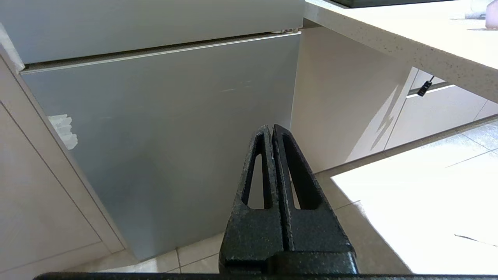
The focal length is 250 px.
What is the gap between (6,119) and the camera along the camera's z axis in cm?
59.9

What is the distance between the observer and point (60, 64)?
1.698 ft

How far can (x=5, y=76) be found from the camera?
1.809 feet
